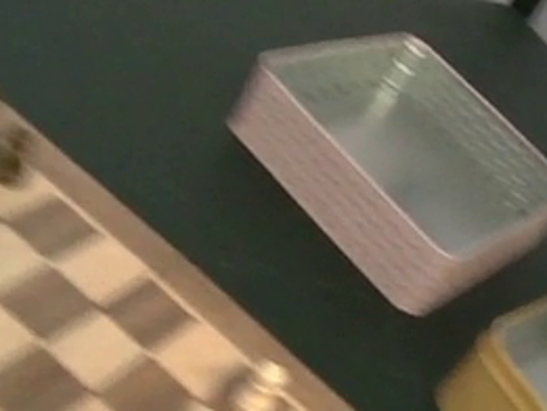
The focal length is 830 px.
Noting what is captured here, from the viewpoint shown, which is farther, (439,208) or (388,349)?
(439,208)

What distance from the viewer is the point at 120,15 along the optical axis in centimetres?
57.0

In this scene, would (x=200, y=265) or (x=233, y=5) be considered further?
(x=233, y=5)

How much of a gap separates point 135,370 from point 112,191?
0.428 ft

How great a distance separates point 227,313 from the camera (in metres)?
0.385

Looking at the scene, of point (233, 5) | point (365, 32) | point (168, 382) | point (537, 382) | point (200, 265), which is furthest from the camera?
point (365, 32)

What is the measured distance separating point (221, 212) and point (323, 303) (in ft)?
0.252

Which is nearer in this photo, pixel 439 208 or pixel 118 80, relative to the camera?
pixel 118 80

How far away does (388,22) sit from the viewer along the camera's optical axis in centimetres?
73.5

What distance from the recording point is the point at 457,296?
0.500m

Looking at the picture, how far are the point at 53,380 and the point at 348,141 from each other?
0.299 metres

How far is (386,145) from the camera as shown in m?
0.585

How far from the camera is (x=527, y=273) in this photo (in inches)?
21.54

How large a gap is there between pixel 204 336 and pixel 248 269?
81mm

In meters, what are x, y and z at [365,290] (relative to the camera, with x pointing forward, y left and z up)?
(0.472, -0.053, -0.049)

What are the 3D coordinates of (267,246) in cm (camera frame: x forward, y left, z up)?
(46.6, 0.2, -2.3)

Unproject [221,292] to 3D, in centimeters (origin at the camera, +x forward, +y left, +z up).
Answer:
(39.3, 2.3, -4.1)

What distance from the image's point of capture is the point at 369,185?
0.460 metres

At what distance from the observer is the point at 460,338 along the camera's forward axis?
47.2cm

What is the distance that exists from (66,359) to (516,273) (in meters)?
0.320

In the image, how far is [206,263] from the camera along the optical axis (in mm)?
439

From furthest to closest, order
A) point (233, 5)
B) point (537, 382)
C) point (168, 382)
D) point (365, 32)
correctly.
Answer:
point (365, 32) → point (233, 5) → point (537, 382) → point (168, 382)

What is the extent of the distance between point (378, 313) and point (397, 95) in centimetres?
22.4
